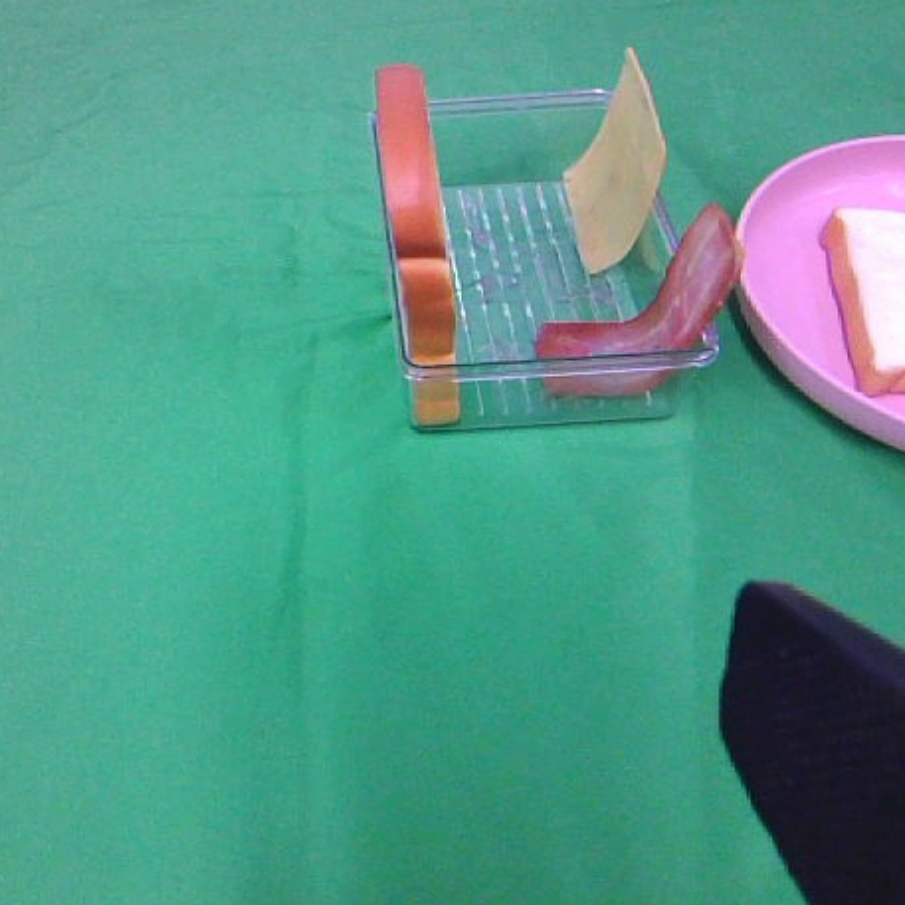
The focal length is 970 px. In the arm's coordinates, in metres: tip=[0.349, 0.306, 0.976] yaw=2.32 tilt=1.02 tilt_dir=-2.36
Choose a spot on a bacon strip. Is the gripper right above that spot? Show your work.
Bacon strip: pixel (705, 266)
Going straight down, the gripper lands: below the image
Offset right in the image ≈ 0.150 m
Offset up in the image ≈ 0.245 m
Image right, in the arm's axes = (cos(yaw), sin(yaw)) = (cos(2.32), sin(2.32)) = (-0.681, 0.732)
Image up, in the arm's axes = (-sin(yaw), cos(yaw)) = (-0.732, -0.681)
Move = offset right × image right + offset up × image up = 0.150 × (-0.681, 0.732) + 0.245 × (-0.732, -0.681) = (-0.281, -0.057) m
Target = tip + move = (0.349, 0.306) + (-0.281, -0.057) = (0.068, 0.249) m
Distance to move = √((-0.281)² + (-0.057)²) = 0.287 m
Lined up (within 0.02 m)? 0.287 ≥ 0.02, so no
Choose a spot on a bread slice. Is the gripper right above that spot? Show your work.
Bread slice: pixel (900, 264)
Going straight down, the gripper lands: below the image
Offset right in the image ≈ 0.259 m
Offset up in the image ≈ 0.282 m
Image right, in the arm's axes = (cos(yaw), sin(yaw)) = (cos(2.32), sin(2.32)) = (-0.681, 0.732)
Image up, in the arm's axes = (-sin(yaw), cos(yaw)) = (-0.732, -0.681)
Move = offset right × image right + offset up × image up = 0.259 × (-0.681, 0.732) + 0.282 × (-0.732, -0.681) = (-0.383, -0.002) m
Target = tip + move = (0.349, 0.306) + (-0.383, -0.002) = (-0.034, 0.304) m
Distance to move = √((-0.383)² + (-0.002)²) = 0.383 m
Lined up (within 0.02 m)? 0.383 ≥ 0.02, so no
